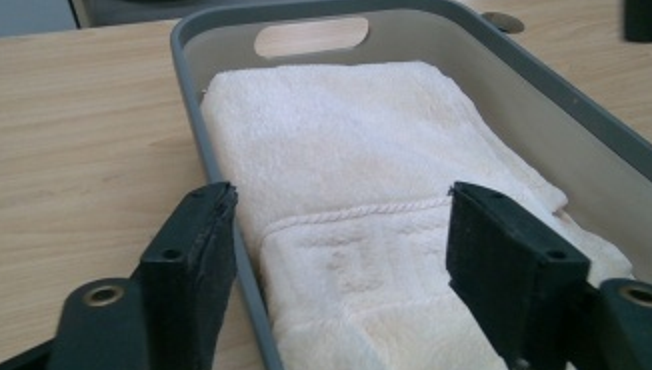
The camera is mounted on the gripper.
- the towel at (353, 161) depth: 20.9cm.
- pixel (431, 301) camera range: 17.0cm.
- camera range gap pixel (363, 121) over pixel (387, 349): 8.8cm.
